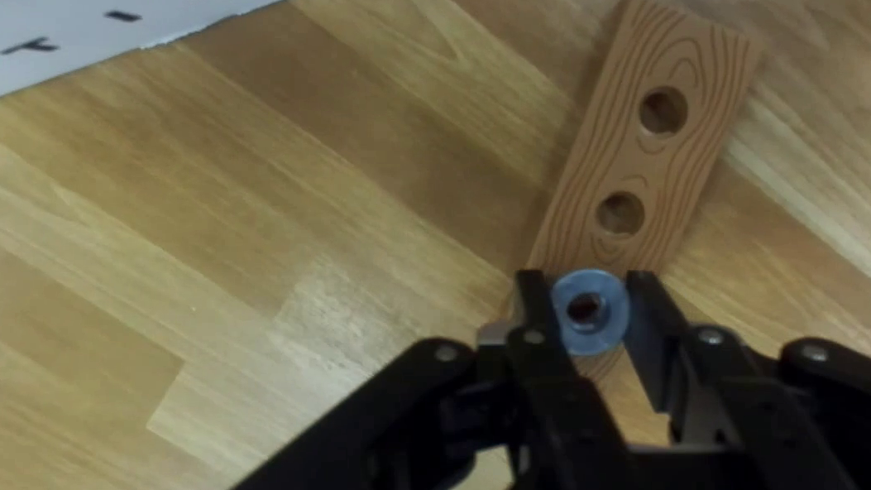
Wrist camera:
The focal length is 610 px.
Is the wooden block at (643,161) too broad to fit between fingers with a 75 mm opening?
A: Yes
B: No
B
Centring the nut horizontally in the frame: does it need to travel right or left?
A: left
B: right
A
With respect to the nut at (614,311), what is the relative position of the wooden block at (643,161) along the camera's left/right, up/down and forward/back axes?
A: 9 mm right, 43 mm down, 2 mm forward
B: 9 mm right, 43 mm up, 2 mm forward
B
